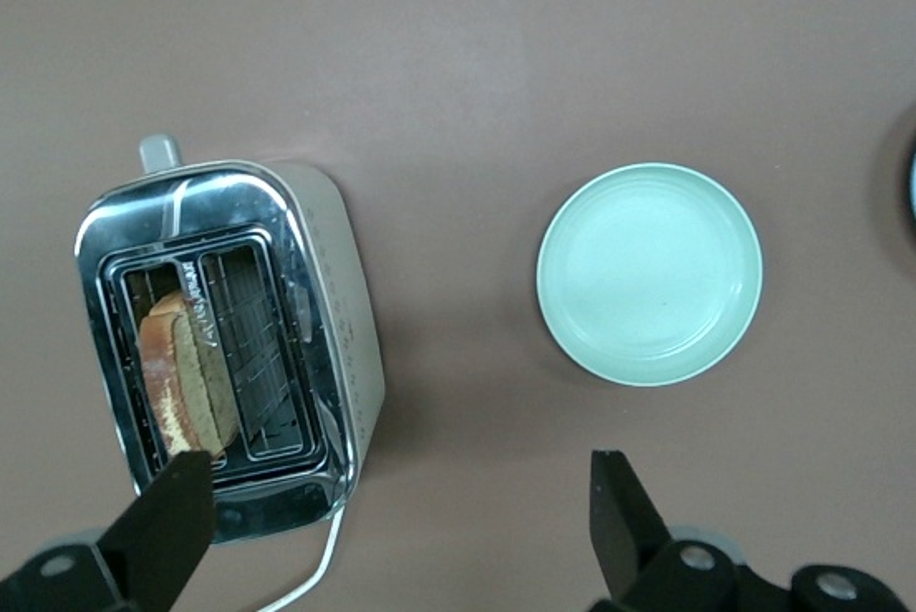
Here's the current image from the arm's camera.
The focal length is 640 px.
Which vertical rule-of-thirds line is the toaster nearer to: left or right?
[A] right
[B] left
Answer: B
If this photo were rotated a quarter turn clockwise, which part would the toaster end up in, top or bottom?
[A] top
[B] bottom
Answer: A
